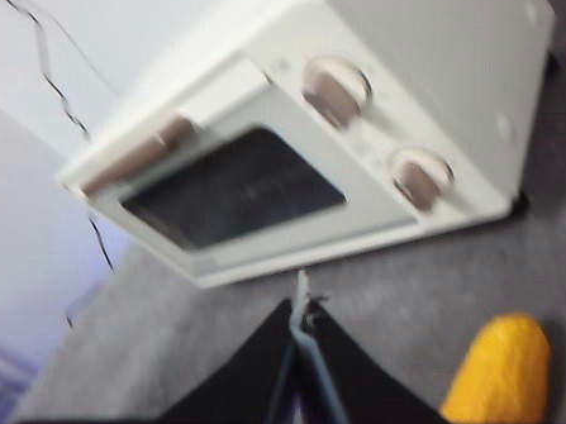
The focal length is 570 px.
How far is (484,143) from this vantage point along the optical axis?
0.32 meters

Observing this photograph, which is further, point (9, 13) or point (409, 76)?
point (9, 13)

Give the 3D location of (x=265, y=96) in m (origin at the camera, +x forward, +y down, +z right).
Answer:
(0.333, -0.068, -0.010)

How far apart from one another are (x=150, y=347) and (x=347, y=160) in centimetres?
41.1

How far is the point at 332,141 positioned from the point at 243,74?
0.217 ft

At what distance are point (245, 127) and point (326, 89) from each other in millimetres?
82

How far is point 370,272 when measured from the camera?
44.2 centimetres

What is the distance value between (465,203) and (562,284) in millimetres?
69

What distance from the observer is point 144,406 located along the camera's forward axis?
0.58 metres

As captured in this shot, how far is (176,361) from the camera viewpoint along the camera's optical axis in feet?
1.94

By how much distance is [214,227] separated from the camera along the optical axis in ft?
1.56

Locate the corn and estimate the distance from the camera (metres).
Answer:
(502, 375), 0.270 metres

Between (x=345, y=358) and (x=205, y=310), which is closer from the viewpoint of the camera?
(x=345, y=358)

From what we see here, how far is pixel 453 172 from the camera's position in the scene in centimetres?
32.0

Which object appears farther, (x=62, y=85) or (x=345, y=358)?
(x=62, y=85)

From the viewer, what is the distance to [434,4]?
1.053 ft

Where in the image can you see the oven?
(318, 101)

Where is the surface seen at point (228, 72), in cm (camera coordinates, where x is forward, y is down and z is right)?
(32.7, -8.0, -3.1)

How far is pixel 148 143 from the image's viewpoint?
1.199 feet
